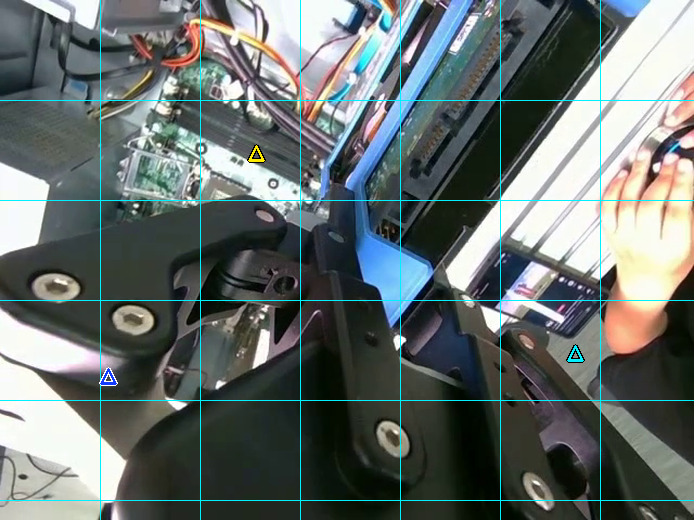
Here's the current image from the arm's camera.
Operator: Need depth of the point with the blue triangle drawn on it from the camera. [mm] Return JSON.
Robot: {"answer_mm": 64}
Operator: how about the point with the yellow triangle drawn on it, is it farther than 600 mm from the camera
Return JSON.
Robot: {"answer": false}
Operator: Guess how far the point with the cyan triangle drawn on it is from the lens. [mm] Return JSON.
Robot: {"answer_mm": 1675}
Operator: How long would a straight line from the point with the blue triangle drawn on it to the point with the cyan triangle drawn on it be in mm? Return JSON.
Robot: {"answer_mm": 1899}
